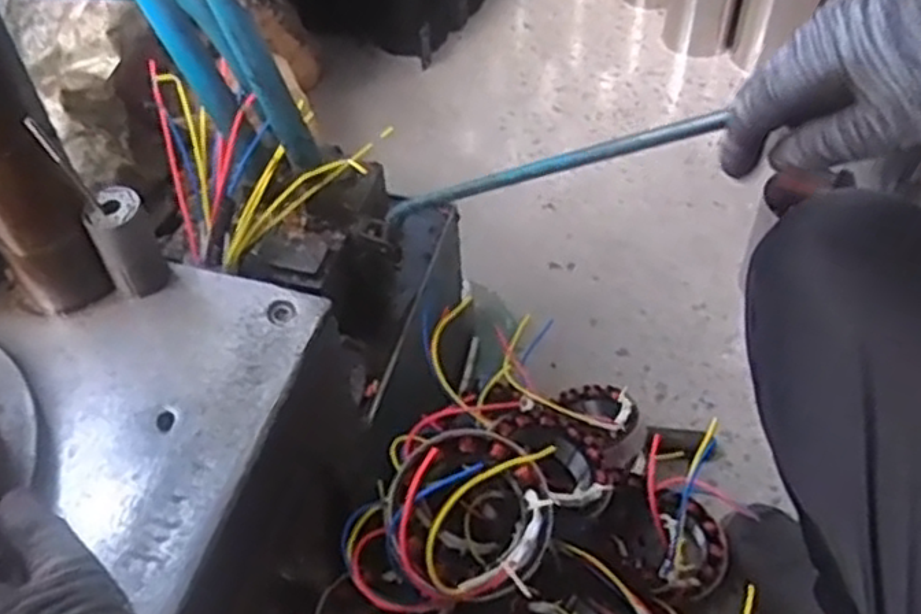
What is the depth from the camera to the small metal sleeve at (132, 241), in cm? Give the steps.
Edge pixels: (102, 188), (152, 294)
Real size across the view ≈ 7.9 cm
Apparent size = √((152 − 102)² + (294 − 188)²) = 117 px
Focal length ≈ 850 px
Depth = focal length × real size / apparent size = 850 × 7.9 / 117 = 57.4 cm
